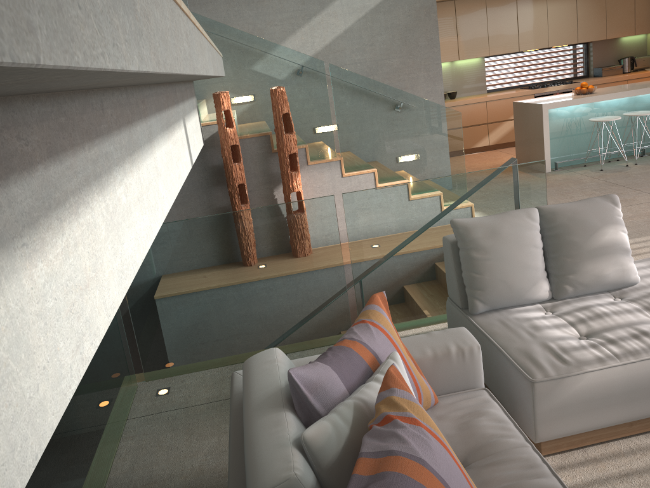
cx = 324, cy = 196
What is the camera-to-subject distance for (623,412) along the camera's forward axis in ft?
7.75

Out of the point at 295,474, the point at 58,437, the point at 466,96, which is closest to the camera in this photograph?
the point at 295,474

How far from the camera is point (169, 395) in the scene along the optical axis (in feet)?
10.8

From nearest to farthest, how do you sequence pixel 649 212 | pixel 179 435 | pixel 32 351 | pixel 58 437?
pixel 32 351, pixel 58 437, pixel 179 435, pixel 649 212

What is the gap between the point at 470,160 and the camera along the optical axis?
29.0ft

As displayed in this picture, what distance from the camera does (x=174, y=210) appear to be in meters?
5.33

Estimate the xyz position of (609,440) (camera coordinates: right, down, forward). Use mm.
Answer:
(1235, 1054, 2434)

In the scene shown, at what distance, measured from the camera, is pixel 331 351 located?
1.88 metres

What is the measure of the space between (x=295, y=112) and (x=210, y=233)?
2315 mm

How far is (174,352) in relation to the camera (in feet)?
11.4

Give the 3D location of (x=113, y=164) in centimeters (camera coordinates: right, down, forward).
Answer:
(-64, -10, 169)

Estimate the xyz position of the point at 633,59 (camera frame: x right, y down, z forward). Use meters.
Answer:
(5.44, -2.42, 9.90)

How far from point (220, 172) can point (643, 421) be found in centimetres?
392

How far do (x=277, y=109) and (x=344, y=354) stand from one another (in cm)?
352

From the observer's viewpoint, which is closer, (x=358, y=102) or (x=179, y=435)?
(x=179, y=435)

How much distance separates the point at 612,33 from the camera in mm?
9490

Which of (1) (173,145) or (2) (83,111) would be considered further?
(1) (173,145)

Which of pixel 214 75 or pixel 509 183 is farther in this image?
pixel 509 183

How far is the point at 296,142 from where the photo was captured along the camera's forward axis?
522 cm

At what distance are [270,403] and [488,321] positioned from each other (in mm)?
1475

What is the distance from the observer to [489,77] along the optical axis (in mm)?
9885

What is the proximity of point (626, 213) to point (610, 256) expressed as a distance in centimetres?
281

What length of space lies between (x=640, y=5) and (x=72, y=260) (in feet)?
35.0
